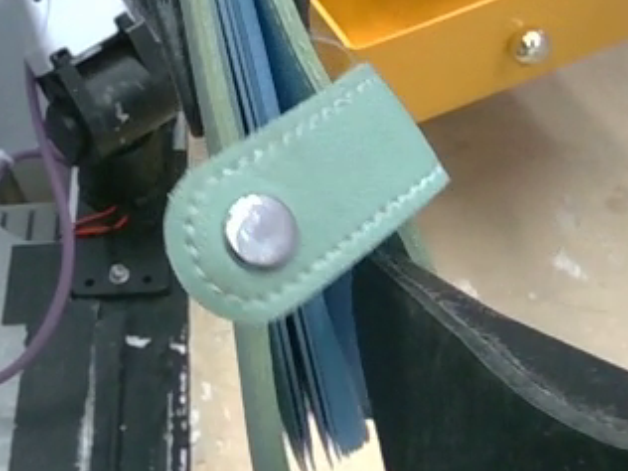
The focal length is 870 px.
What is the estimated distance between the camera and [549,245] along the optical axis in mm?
613

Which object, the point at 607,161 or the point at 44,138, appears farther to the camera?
the point at 607,161

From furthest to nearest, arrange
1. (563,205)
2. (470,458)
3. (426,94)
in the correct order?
1. (563,205)
2. (426,94)
3. (470,458)

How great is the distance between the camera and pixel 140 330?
1.877 feet

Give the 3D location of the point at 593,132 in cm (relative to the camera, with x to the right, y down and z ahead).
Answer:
(19.7, -7.6, 66.9)

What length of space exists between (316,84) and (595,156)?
0.555 meters

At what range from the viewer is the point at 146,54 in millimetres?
525

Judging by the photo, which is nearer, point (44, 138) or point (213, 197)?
point (213, 197)

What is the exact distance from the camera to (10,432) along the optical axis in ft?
1.730

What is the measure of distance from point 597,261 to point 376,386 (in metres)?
0.490

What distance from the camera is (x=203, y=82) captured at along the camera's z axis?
132 mm

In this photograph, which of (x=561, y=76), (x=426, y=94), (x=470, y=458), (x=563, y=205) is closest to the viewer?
(x=470, y=458)

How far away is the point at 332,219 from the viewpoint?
0.399ft

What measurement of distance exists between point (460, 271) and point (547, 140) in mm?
133

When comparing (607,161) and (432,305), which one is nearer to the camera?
(432,305)

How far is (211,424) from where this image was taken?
541mm

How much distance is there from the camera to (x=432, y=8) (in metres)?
0.596

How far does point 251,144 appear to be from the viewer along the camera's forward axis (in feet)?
0.388

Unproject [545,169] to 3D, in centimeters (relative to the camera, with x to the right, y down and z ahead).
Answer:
(15.9, -4.8, 65.0)

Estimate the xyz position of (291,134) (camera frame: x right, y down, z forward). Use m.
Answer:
(-0.004, -0.014, 0.121)

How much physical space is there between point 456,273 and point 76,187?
275 mm

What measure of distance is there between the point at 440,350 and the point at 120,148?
17.48 inches
